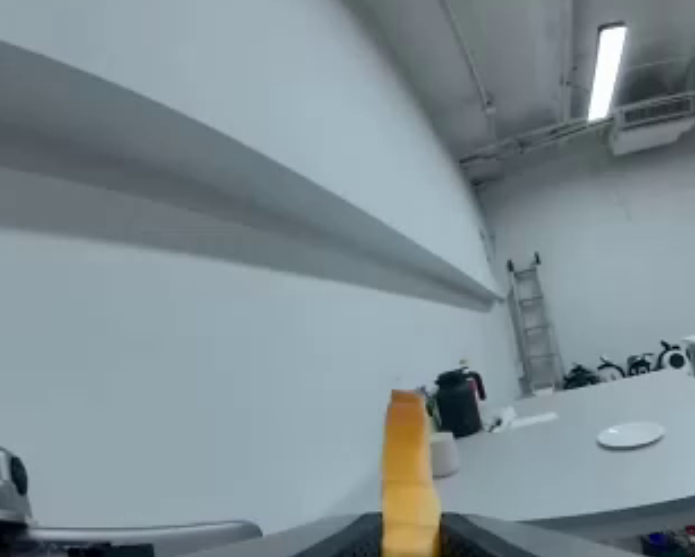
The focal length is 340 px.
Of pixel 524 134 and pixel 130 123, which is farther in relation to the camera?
pixel 524 134

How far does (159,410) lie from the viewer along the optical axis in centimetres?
46.5

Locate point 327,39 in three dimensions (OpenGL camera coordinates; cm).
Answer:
(-9.6, 83.3, -112.1)

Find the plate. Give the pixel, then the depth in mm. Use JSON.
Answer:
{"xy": [630, 433], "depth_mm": 513}

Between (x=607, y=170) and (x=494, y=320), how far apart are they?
7.478ft

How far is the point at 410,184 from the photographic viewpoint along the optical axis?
1446mm

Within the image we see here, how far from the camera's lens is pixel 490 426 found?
91.0cm

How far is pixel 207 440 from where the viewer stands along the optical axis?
50.7cm

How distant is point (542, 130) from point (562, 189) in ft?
2.977

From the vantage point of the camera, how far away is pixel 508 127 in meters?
3.148

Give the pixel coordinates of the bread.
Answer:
(408, 528)

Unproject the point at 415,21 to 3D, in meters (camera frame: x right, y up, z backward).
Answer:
(0.351, 1.612, -1.907)

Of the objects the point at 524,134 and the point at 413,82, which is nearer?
the point at 413,82

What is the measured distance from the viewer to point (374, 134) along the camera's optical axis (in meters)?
1.221

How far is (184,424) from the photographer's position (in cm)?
48.9

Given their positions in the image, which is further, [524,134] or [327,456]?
[524,134]

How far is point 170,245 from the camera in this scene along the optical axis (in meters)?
0.583

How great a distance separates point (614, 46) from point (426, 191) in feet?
5.612

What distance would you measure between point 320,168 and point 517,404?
3.478 feet
